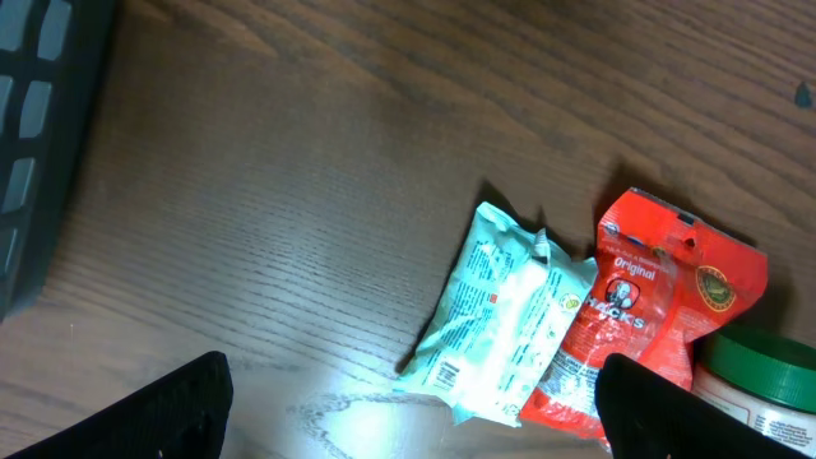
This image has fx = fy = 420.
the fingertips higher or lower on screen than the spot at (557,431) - higher
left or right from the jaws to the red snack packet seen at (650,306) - right
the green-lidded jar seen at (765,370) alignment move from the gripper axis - 195 mm to the right / 96 mm down
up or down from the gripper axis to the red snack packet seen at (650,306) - down
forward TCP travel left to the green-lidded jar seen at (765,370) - 98 mm
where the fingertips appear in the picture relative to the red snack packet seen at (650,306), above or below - below
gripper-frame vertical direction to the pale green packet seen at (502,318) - down
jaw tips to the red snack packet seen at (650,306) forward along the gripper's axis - 120 mm
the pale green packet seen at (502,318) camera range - 241 mm
